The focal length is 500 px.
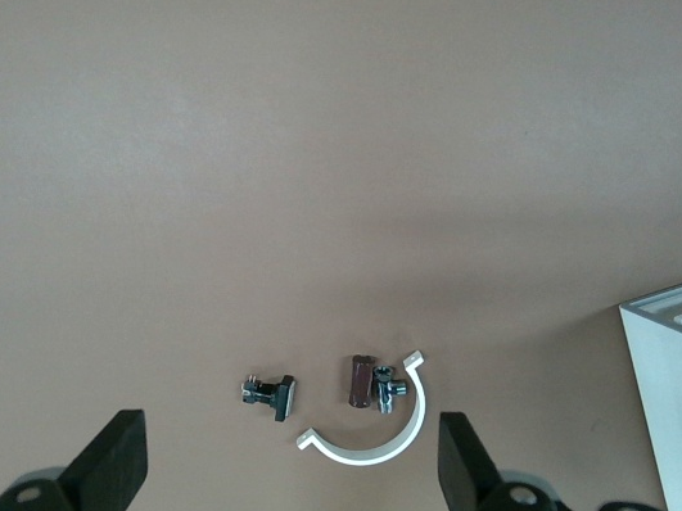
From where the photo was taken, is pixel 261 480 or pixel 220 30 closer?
pixel 220 30

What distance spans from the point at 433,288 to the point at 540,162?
0.672 ft

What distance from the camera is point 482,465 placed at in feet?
0.394

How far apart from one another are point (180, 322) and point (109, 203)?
17.1 cm

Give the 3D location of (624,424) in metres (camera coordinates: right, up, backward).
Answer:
(0.387, -0.231, -0.690)

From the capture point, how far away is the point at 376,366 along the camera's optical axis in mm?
652

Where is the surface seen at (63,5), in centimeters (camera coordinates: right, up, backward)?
(-32.1, 28.9, -55.8)

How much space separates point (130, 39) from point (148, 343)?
1.216 ft

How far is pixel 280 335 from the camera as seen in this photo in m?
0.638

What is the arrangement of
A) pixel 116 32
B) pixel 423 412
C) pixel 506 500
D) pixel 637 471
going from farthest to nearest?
pixel 637 471
pixel 423 412
pixel 116 32
pixel 506 500

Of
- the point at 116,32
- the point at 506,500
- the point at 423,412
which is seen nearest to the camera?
the point at 506,500

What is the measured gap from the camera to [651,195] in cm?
64.2

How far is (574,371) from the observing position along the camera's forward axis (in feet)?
2.208

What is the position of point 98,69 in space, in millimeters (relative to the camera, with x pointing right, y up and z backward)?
(-286, 219, -571)

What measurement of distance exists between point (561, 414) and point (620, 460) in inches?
4.45

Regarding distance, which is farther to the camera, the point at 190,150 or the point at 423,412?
the point at 423,412

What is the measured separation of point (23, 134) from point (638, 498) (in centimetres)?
94.3

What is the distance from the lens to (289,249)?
0.621 m

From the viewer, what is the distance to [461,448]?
128 mm

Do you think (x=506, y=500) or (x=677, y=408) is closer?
(x=506, y=500)

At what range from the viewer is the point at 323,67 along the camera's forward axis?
0.589 metres

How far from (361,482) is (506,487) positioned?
620mm

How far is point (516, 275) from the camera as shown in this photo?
25.46 inches
